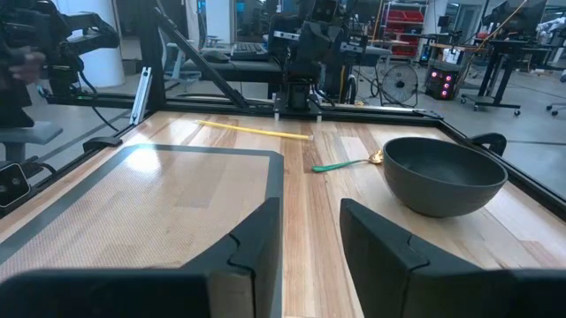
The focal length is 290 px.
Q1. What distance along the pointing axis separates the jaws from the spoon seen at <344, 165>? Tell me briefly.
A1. About 14.9 inches, forward only.

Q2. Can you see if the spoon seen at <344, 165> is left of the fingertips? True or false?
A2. False

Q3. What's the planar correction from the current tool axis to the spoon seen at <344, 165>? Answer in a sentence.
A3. It's 3.7 inches to the right and 5.1 inches down in the gripper's frame.

